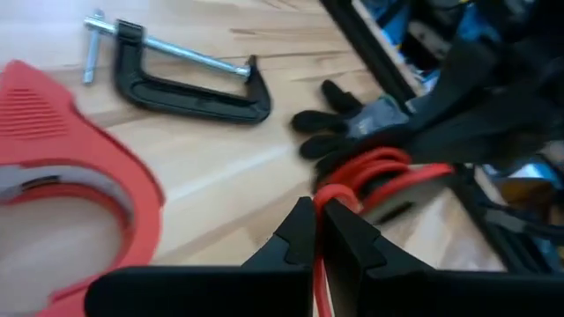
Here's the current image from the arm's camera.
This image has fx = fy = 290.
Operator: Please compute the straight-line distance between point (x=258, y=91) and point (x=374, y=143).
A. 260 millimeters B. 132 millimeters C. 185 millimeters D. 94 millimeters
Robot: C
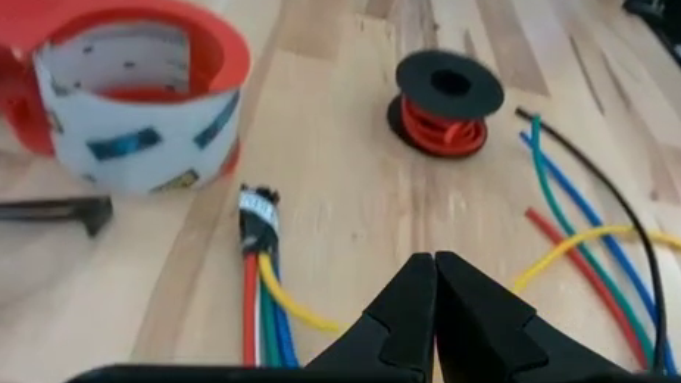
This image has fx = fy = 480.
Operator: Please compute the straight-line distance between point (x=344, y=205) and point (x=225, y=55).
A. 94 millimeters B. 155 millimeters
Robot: A
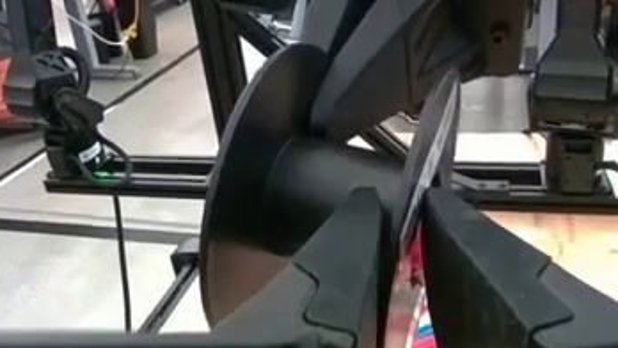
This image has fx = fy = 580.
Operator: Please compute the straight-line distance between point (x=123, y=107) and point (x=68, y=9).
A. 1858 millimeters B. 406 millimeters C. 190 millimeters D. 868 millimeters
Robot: D
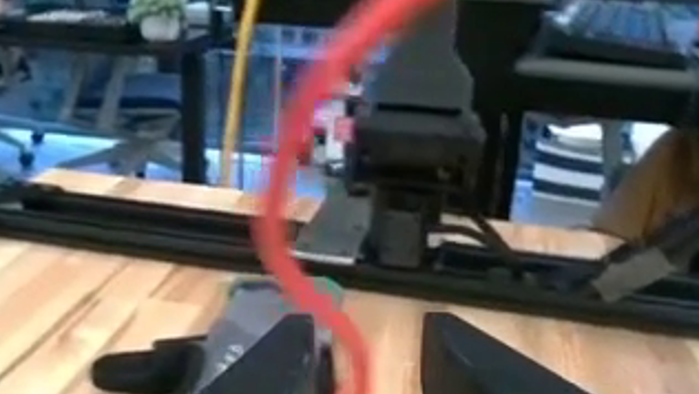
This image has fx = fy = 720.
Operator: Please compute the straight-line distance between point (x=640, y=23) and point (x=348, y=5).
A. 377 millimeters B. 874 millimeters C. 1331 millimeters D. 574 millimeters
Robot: A
